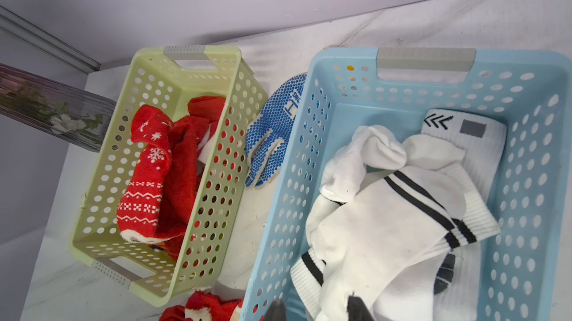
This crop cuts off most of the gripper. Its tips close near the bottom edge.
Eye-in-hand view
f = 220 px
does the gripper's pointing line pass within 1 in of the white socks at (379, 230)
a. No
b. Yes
a
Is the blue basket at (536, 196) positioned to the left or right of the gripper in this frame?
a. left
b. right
b
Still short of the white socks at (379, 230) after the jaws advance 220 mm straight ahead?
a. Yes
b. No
b
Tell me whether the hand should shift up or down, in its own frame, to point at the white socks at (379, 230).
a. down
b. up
a
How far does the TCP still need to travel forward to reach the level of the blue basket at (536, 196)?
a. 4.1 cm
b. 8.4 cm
b
